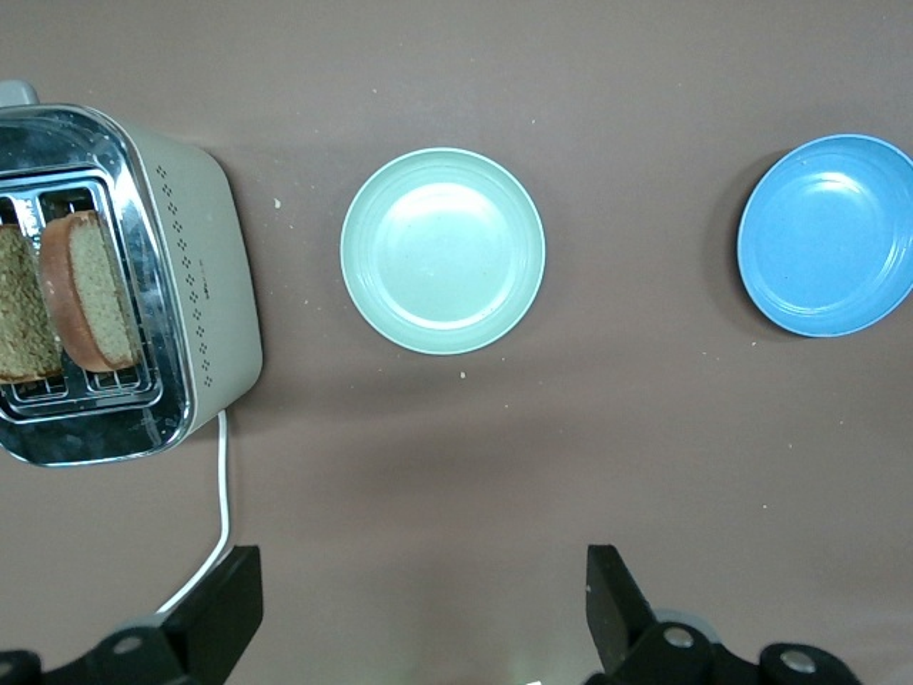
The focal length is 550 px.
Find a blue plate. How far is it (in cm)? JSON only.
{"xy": [825, 231], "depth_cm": 56.0}
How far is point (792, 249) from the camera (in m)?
0.562
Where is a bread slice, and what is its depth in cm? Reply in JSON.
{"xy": [80, 281], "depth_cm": 33.8}
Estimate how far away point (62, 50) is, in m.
0.510
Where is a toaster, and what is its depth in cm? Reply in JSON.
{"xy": [160, 193], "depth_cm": 39.0}
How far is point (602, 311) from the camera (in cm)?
57.4
